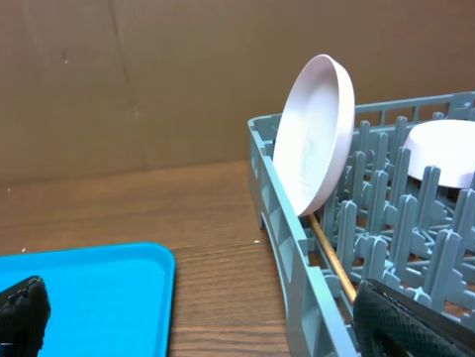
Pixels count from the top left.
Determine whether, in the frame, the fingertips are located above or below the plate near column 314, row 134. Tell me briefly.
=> In the frame, the fingertips are below the plate near column 314, row 134.
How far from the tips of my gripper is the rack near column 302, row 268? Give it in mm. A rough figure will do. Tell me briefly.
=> About 142 mm.
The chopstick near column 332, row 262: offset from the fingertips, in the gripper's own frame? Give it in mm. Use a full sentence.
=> The gripper should go 127 mm right, 134 mm down and 179 mm forward.
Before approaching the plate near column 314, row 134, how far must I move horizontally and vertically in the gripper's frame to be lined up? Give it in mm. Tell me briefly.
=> The gripper should go 134 mm right and 41 mm down.
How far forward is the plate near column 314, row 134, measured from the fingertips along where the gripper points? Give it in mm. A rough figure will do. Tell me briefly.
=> Looks like 298 mm.
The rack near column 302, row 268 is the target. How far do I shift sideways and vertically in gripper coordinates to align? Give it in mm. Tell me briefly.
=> Go 68 mm right and 74 mm down.
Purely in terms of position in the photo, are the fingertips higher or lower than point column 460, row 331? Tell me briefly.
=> In the photo, the fingertips appear higher than point column 460, row 331.
